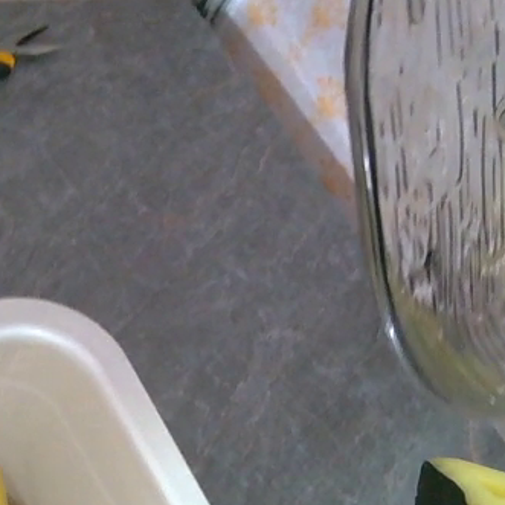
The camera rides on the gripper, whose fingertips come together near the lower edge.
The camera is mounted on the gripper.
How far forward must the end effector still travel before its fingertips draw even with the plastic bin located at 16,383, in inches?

5.6 inches

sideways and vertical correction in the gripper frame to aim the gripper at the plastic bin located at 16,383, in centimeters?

8.5 centimeters to the left, 8.6 centimeters down

